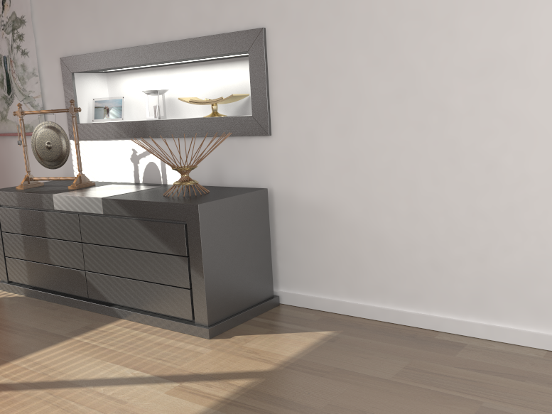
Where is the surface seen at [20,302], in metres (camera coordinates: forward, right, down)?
(3.51, -1.44, 0.54)

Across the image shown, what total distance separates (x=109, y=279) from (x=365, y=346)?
135cm

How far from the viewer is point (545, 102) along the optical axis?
7.73ft

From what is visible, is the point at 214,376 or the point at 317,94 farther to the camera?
the point at 317,94

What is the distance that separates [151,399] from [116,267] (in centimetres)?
103

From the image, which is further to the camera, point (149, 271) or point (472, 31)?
point (149, 271)

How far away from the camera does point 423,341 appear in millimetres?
2634

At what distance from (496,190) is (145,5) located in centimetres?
213

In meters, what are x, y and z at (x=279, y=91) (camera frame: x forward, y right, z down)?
(3.05, 0.02, -0.55)

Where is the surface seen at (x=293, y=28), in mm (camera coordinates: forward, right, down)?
(2947, 79, -827)

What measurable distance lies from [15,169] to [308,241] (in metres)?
2.51

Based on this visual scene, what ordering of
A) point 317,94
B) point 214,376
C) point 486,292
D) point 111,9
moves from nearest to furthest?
point 214,376 < point 486,292 < point 317,94 < point 111,9

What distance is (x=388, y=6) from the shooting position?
2658 millimetres

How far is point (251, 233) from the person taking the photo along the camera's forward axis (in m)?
3.02

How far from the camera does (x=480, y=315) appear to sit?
8.63 feet

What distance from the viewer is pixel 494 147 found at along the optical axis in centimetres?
249

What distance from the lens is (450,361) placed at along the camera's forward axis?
242 centimetres

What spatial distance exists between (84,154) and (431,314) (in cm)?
241

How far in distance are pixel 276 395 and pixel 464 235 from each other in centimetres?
104

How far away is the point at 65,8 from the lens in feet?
12.8

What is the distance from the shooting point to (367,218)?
2875 millimetres

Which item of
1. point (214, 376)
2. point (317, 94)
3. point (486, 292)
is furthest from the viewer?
point (317, 94)

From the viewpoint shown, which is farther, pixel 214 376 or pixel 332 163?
pixel 332 163
